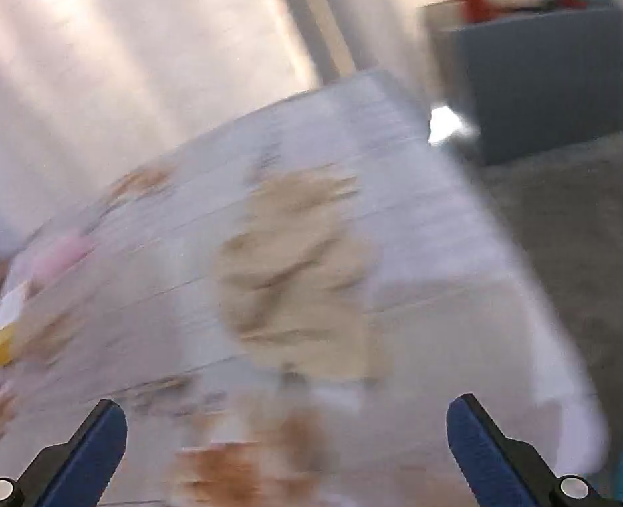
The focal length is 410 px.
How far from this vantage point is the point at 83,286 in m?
0.442

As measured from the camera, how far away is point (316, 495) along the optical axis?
187mm

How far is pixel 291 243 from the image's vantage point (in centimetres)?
34.3

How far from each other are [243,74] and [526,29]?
0.745 meters

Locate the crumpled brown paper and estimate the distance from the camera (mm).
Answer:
[301, 281], 303 mm

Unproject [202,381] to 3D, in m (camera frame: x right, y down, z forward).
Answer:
(-0.077, 0.089, 0.274)

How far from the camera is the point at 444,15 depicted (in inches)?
35.56

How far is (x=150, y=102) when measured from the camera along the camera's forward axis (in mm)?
1071

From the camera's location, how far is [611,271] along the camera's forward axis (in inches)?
26.99

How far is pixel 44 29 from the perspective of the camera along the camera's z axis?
0.870 metres

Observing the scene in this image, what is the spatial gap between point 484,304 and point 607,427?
20.53 inches

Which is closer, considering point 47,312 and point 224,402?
point 224,402

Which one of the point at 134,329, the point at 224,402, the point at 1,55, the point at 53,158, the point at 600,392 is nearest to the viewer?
the point at 224,402

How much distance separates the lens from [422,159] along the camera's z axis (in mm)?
366

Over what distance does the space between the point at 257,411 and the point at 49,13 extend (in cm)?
120.7

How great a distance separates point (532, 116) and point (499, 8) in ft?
0.963

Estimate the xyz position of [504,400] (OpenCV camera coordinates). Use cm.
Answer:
(10.0, 7.3, 18.6)

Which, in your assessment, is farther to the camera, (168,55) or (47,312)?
(168,55)
